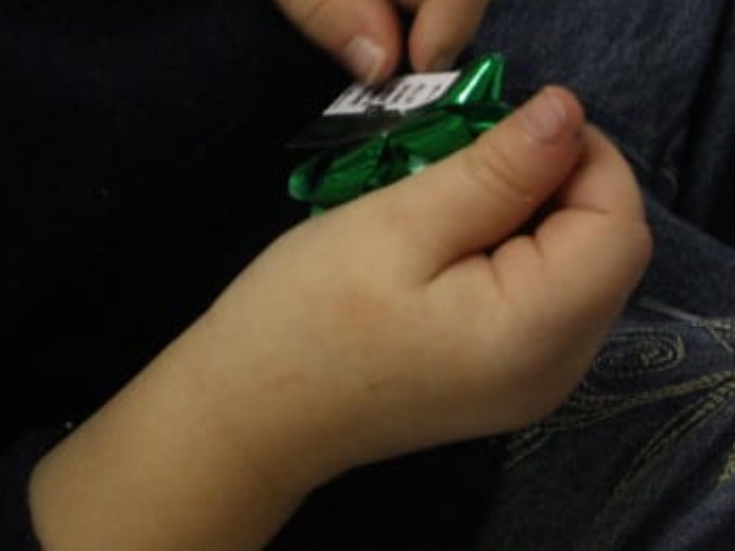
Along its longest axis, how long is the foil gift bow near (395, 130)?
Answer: Physically, the foil gift bow near (395, 130) is about 45 millimetres in length.
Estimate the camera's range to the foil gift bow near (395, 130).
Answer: The range from the camera to the foil gift bow near (395, 130) is 344 millimetres.
